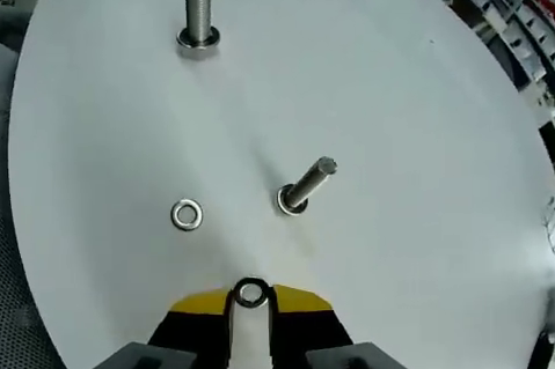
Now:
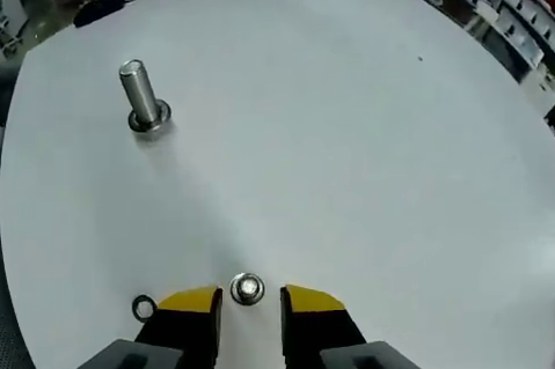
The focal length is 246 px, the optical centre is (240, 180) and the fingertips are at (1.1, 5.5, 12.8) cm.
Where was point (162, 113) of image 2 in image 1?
[212, 38]
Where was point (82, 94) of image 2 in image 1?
[117, 19]
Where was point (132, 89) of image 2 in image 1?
[193, 7]
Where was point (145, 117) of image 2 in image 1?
[195, 36]
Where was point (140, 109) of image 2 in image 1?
[194, 27]
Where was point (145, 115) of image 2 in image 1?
[196, 34]
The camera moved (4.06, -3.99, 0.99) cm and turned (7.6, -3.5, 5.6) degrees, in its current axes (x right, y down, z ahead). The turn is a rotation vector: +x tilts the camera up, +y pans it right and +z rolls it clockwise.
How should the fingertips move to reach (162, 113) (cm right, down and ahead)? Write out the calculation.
Same point in image 1: (212, 38)
Lens distortion: noticeable, but triangulation still works here
With the camera's turn undone = (212, 38) rotated by (-7.6, 3.5, -5.6) degrees = (217, 82)
Parallax in x = 217 - 162 = 55 px
Pixels from centre = 217 - 240 = -23 px
Depth = (focal length * move right - pixels from centre * move ahead) / parallax = (246 * 4.06 - (-23) * 0.99) / 55 = (998.76 - (-22.77)) / 55 = 1021.53 / 55 = 18.6 cm
Right of the camera ≈ -6.3 cm
Down from the camera ≈ -5.3 cm
Offset = (right, down, depth) - fingertips = (-6.3, -5.3, 18.6) - (1.1, 5.5, 12.8) = (-7.4, -10.8, 5.8) cm
Is that point where the fingertips would close? no
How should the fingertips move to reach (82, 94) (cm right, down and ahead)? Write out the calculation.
Same point in image 1: (117, 19)
Lens distortion: noticeable, but triangulation still works here
With the camera's turn undone = (117, 19) rotated by (-7.6, 3.5, -5.6) degrees = (131, 76)
Parallax in x = 131 - 82 = 49 px
Pixels from centre = 131 - 240 = -109 px
Depth = (focal length * move right - pixels from centre * move ahead) / parallax = (246 * 4.06 - (-109) * 0.99) / 49 = (998.76 - (-107.91)) / 49 = 1106.67 / 49 = 22.6 cm
Right of the camera ≈ -18.1 cm
Down from the camera ≈ -9.9 cm
Offset = (right, down, depth) - fingertips = (-18.1, -9.9, 22.6) - (1.1, 5.5, 12.8) = (-19.2, -15.4, 9.8) cm
Is that point where the fingertips would close? no
